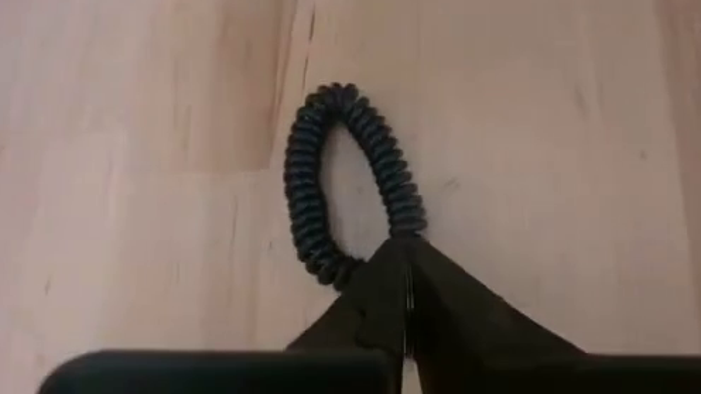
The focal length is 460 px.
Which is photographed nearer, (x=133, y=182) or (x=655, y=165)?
(x=655, y=165)

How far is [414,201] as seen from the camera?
11.9 cm

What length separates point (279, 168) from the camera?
0.432ft

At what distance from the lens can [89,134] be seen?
0.144m

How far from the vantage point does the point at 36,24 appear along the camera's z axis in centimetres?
15.7

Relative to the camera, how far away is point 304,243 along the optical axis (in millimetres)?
120

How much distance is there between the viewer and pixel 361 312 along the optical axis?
0.230 feet

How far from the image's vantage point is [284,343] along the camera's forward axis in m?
0.121

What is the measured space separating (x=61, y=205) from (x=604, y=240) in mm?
154

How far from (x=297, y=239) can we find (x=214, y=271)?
0.026m

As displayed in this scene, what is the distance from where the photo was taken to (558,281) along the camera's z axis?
0.114 m

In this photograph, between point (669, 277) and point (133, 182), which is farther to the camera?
point (133, 182)

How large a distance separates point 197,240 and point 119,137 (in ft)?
0.140

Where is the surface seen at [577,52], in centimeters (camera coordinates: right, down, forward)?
(6.5, -4.1, 12.6)

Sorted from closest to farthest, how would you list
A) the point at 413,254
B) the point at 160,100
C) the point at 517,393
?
the point at 517,393
the point at 413,254
the point at 160,100

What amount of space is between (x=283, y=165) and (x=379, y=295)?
0.066m

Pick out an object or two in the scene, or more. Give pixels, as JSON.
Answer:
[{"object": "black coil band", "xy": [346, 178]}]

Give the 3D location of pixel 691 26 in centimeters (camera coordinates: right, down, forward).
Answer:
(9.6, -4.8, 12.2)
